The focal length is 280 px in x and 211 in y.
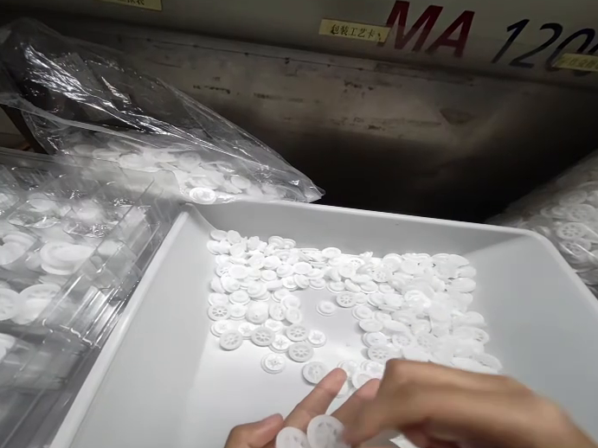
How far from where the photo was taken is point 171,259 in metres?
0.30

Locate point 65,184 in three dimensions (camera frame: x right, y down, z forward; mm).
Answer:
(-246, -56, 274)

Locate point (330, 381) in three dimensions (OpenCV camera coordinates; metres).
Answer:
(0.021, 0.138, 0.169)

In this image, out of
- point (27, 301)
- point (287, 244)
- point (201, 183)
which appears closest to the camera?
point (27, 301)

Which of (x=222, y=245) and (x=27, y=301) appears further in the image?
(x=222, y=245)

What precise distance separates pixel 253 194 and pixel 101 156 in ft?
0.62

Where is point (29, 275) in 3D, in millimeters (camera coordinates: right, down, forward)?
(-212, 53, 187)

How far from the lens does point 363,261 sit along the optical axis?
42.0cm

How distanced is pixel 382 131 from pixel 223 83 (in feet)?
0.78

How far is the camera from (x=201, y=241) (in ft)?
1.18

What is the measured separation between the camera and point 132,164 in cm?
32.2

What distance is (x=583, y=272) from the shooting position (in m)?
0.39

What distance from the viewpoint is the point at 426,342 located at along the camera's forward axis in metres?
0.33

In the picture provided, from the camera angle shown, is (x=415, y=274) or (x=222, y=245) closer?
(x=222, y=245)

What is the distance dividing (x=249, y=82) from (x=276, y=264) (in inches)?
12.59

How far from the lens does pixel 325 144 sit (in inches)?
19.41

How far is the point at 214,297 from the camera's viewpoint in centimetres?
32.1

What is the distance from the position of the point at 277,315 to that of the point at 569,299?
32.7cm

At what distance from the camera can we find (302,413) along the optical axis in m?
0.15

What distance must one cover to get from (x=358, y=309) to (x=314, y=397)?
209 millimetres

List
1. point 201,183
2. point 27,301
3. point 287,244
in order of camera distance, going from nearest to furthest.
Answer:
point 27,301
point 201,183
point 287,244

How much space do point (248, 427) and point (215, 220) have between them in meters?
0.32
